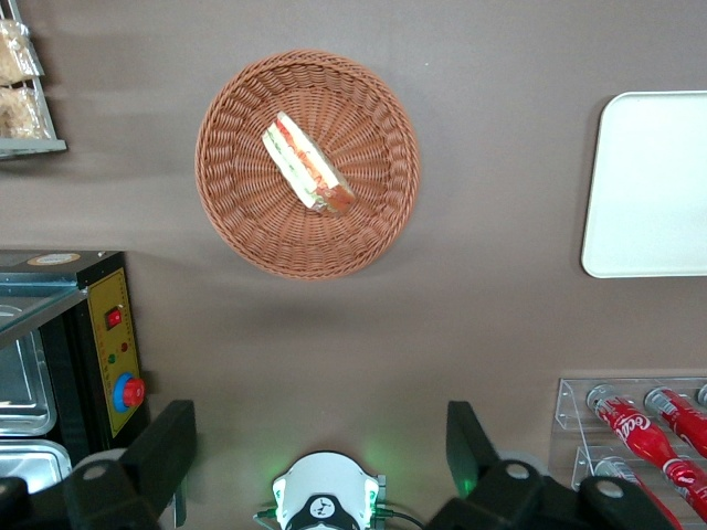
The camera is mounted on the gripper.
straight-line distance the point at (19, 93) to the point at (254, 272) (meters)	0.370
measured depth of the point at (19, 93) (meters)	0.539
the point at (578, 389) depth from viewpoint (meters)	0.718
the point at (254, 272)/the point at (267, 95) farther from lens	point at (254, 272)
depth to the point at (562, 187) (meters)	0.621
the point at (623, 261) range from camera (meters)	0.652
